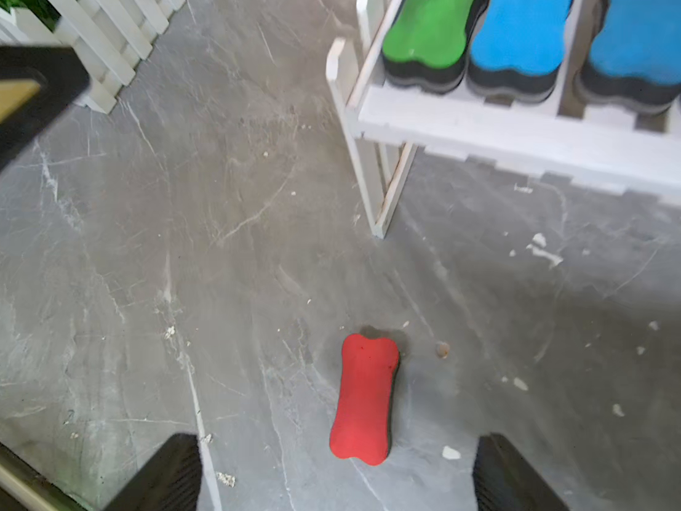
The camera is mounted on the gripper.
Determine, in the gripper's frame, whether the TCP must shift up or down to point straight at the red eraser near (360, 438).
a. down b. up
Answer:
a
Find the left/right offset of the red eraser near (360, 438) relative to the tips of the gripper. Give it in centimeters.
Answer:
1.8 cm to the right
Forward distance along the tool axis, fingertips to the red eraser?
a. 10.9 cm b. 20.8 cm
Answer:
a
